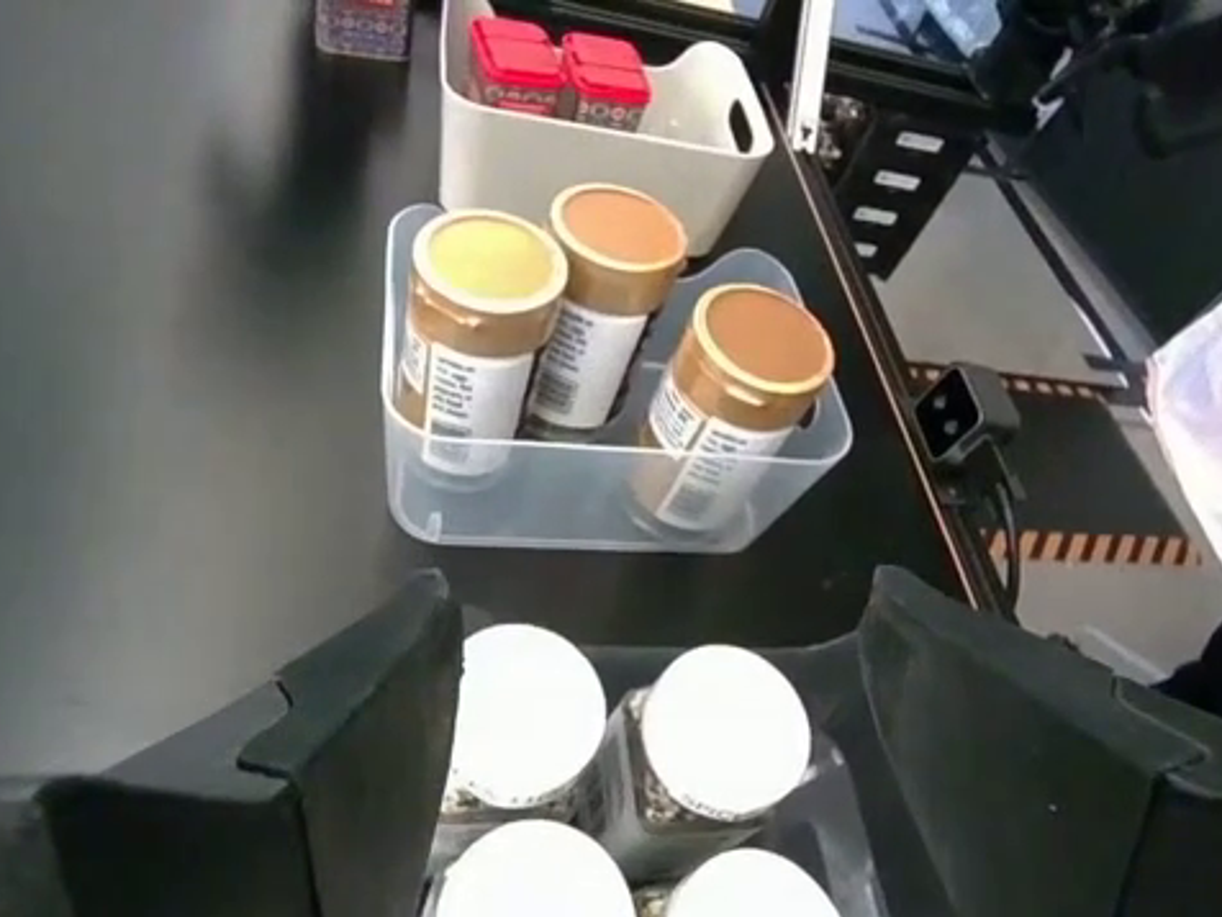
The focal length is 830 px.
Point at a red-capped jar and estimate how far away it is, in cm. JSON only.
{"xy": [514, 65], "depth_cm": 46.8}
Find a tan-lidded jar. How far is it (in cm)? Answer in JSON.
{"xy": [491, 268], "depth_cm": 30.9}
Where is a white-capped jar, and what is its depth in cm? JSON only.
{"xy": [704, 753], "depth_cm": 22.0}
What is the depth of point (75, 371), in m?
0.372
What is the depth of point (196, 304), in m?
0.414
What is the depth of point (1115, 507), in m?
1.778
